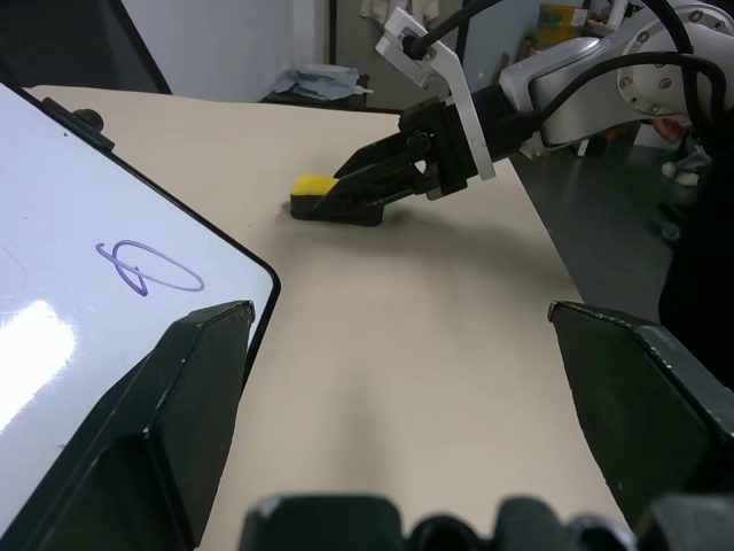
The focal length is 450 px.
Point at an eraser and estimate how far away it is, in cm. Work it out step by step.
Pixel: (315, 191)
Edges: (293, 184), (333, 186)
Size in pixels = sqrt((333 - 293)^2 + (186 - 184)^2) = 40 px
Actual size: about 3.0 cm
Depth = focal length * actual size / size in pixels = 450 * 3.0 / 40 = 33.8 cm
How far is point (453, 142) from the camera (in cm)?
28.8
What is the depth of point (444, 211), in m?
0.35
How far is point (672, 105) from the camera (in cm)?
25.4
